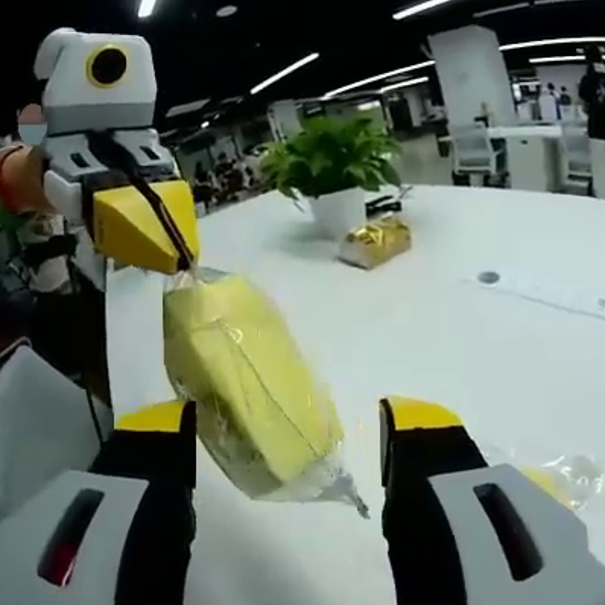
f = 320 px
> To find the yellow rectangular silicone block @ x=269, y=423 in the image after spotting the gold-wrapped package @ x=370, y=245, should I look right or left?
left
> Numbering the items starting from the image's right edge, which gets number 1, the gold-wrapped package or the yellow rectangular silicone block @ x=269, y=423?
the gold-wrapped package
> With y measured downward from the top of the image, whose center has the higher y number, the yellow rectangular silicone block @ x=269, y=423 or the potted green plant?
the yellow rectangular silicone block
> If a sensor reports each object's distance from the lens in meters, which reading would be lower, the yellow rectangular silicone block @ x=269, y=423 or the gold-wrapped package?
the yellow rectangular silicone block
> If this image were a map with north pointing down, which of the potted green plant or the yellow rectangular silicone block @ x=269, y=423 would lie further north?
the yellow rectangular silicone block
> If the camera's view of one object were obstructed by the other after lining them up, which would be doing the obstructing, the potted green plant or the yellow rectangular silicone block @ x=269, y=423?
the yellow rectangular silicone block
